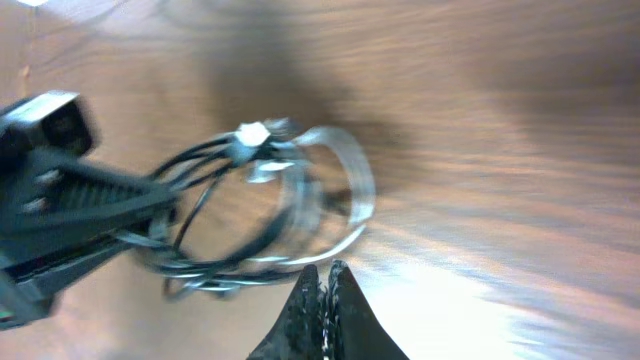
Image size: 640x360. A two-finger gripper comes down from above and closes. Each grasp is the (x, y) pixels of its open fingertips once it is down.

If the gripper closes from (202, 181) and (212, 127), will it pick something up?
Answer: Yes

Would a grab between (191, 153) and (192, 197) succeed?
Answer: No

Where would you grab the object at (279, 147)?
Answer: [[204, 182], [205, 132]]

